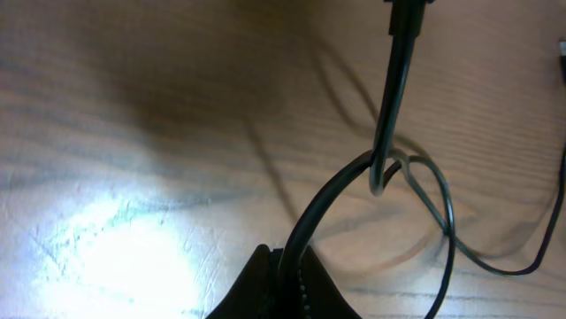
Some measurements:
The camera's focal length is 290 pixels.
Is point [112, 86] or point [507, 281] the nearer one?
The nearer one is point [112, 86].
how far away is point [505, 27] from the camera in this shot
I'd say 20.9 centimeters.
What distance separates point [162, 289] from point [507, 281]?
Just about 29.2 centimeters.
